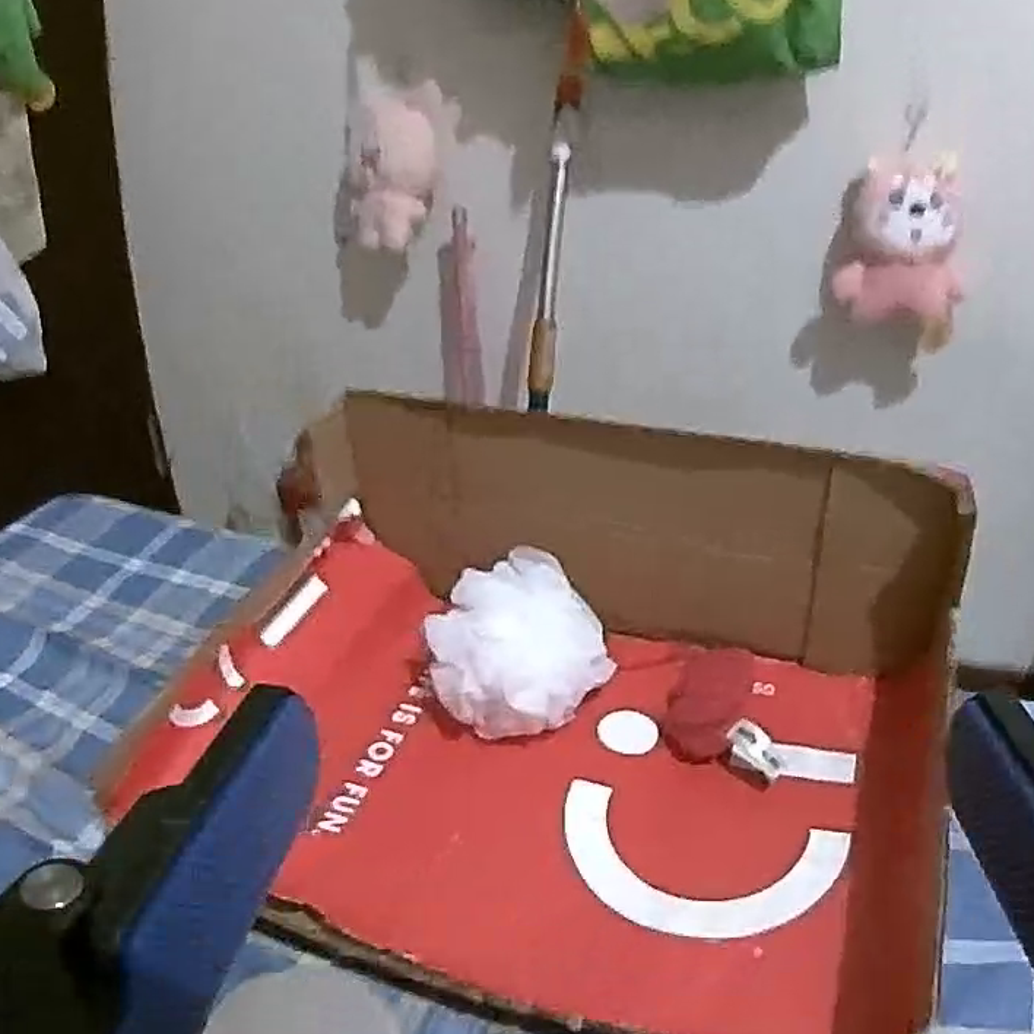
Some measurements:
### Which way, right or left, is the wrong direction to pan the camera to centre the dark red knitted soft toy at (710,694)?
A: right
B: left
B

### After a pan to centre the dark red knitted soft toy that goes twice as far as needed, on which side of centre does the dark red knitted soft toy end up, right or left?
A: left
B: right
A

